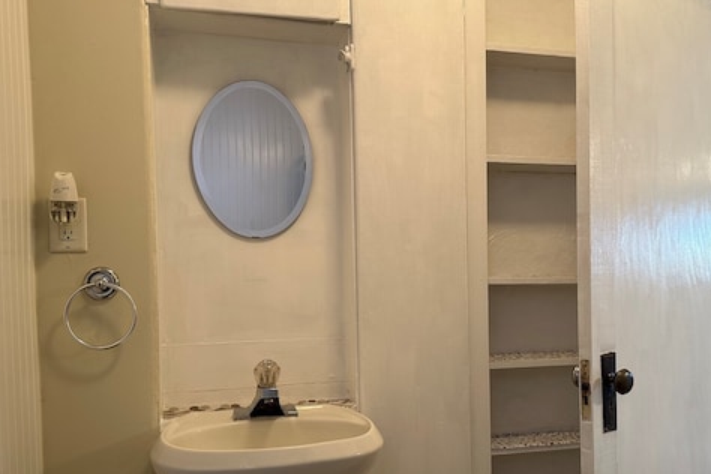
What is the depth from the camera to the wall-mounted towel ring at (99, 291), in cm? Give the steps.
Edges: (100, 267), (100, 351)
True size across the view ~ 19.7 cm
Size in the image = 351 - 267 = 84 px
Focal length ~ 630 px
Distance from the camera = focal length * true size / size in the image = 630 * 19.7 / 84 = 147.8 cm
